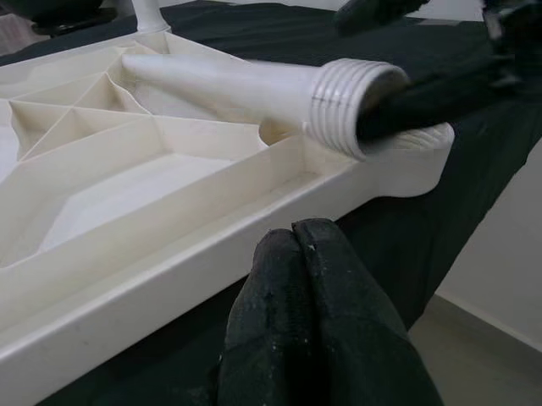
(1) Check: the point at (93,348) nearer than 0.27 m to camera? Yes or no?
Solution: yes
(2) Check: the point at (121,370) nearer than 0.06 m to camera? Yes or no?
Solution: no
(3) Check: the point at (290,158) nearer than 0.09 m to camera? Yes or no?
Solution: no
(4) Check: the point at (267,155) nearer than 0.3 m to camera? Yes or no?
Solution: yes
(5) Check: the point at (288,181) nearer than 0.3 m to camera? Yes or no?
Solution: yes
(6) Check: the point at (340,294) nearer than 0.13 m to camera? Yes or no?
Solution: yes
